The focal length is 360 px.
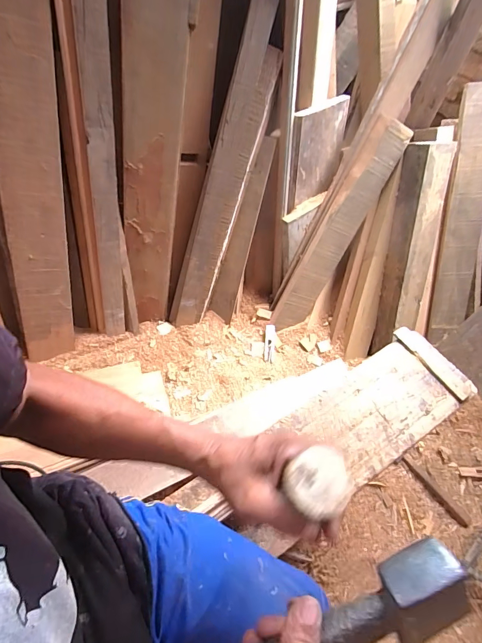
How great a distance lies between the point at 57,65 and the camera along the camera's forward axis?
619mm

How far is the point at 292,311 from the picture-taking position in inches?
46.64

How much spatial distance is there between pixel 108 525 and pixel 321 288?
0.916 meters

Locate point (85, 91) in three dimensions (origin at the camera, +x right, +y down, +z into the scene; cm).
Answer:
(-28.1, -41.7, 64.4)

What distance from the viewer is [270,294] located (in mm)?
1262

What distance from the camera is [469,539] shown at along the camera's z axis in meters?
1.075

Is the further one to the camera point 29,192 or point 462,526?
point 462,526

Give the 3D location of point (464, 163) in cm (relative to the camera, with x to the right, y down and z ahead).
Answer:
(67.3, -47.6, 107.2)

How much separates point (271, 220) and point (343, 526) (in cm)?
96.1

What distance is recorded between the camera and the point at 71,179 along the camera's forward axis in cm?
75.1

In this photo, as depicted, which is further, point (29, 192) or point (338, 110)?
point (338, 110)

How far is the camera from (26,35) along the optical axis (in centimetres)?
56.1

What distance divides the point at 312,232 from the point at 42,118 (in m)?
0.726

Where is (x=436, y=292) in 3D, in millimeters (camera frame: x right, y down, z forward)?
(695, -103, 1264)

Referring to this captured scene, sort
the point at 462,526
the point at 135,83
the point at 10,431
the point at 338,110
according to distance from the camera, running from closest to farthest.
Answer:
1. the point at 10,431
2. the point at 135,83
3. the point at 338,110
4. the point at 462,526

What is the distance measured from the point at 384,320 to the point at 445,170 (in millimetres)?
476

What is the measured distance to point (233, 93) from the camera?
772mm

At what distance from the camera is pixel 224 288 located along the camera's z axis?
3.665 ft

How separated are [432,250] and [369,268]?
0.205 m

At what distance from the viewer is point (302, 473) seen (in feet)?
0.911

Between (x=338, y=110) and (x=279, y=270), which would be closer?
(x=338, y=110)

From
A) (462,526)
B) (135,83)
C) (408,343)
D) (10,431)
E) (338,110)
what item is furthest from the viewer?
(462,526)

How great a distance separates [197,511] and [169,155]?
69.6 cm
